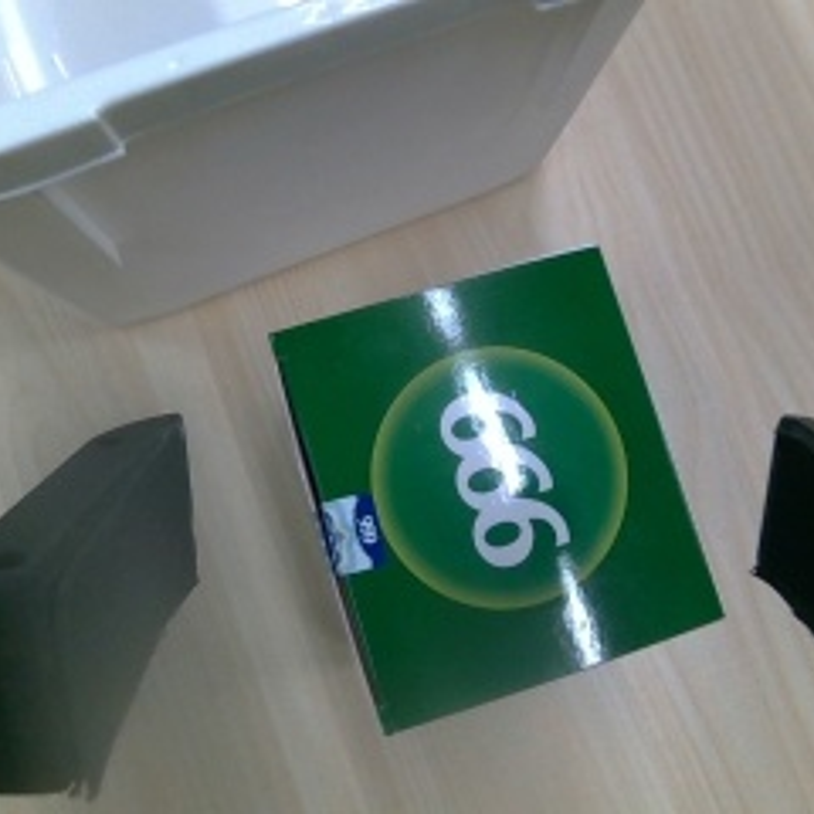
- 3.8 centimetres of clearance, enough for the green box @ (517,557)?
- no
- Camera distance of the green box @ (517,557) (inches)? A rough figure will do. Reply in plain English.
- The range from the camera to the green box @ (517,557) is 6 inches.
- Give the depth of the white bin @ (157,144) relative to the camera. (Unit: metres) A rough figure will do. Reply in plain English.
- The distance from the camera to the white bin @ (157,144) is 0.13 metres.
